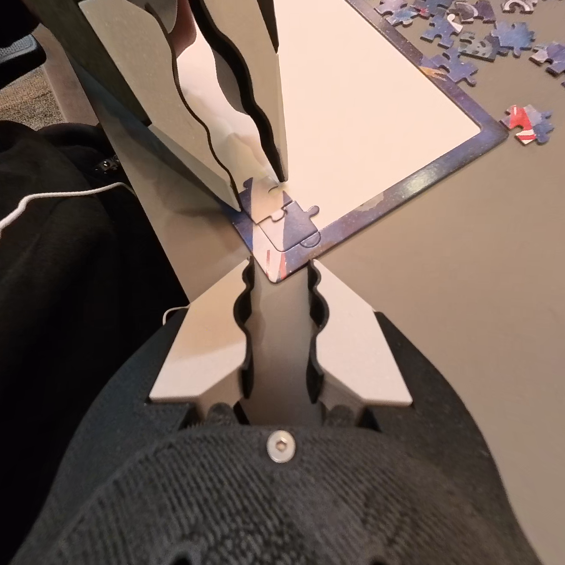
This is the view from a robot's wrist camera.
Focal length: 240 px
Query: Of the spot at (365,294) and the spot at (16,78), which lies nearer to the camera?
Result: spot at (365,294)
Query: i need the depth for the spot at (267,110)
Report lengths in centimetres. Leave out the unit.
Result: 13.3
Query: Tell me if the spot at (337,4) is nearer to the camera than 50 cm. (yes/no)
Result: Yes
